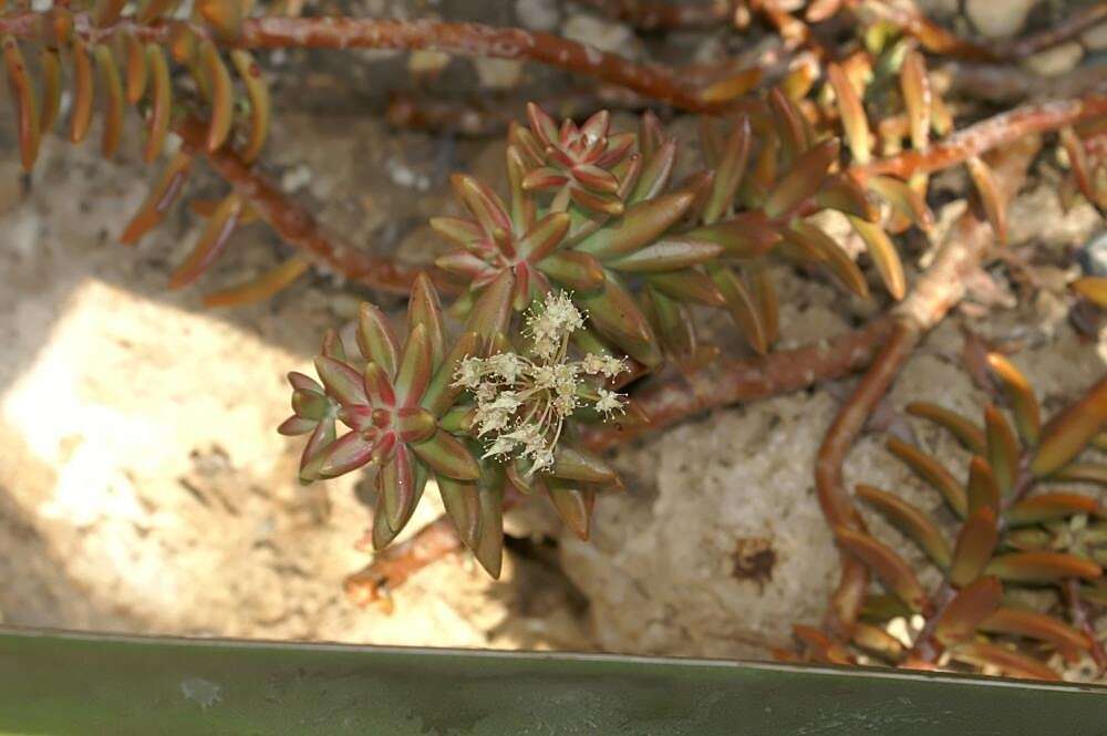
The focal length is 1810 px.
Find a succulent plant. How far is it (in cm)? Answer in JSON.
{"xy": [654, 227], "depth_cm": 46.5}
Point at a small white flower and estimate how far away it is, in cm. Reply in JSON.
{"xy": [536, 387], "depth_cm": 42.1}
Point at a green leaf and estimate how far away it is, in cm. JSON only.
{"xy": [668, 256], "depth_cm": 47.5}
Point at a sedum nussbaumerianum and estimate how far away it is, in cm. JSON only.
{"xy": [458, 413], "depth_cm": 43.5}
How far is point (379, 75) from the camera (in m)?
0.652
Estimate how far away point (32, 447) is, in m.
0.625
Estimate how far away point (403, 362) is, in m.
0.432
